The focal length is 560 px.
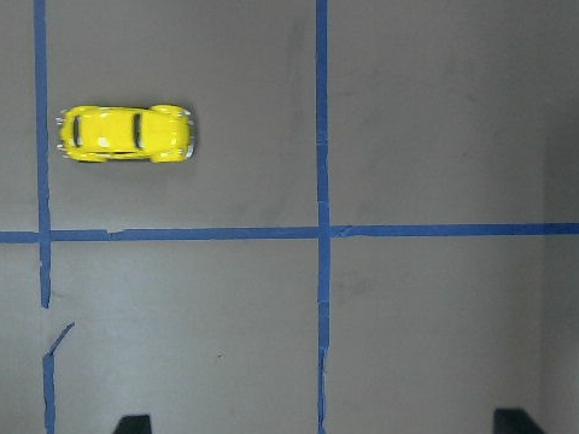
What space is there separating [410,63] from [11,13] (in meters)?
0.348

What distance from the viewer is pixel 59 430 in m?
0.500

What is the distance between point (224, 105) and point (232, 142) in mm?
33

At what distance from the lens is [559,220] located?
0.499m

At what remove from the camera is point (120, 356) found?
49.7cm

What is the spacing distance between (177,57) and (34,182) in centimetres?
16.7

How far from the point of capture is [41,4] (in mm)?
481

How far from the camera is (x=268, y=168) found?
0.492 m

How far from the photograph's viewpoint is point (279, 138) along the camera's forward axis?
0.491 metres

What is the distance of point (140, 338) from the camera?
0.497 m

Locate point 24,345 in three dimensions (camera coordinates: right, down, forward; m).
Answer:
(-0.237, 0.115, 0.495)

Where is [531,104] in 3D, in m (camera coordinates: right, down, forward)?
(0.210, -0.098, 0.493)

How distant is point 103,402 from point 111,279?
0.367ft

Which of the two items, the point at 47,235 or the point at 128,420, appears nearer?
the point at 128,420

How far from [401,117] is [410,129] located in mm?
13

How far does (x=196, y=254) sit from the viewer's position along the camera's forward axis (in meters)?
0.494

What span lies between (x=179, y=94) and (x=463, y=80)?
24.7cm

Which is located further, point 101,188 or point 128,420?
point 101,188

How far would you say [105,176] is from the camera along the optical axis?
0.490 meters

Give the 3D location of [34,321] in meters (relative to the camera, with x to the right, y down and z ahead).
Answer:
(-0.227, 0.093, 0.494)
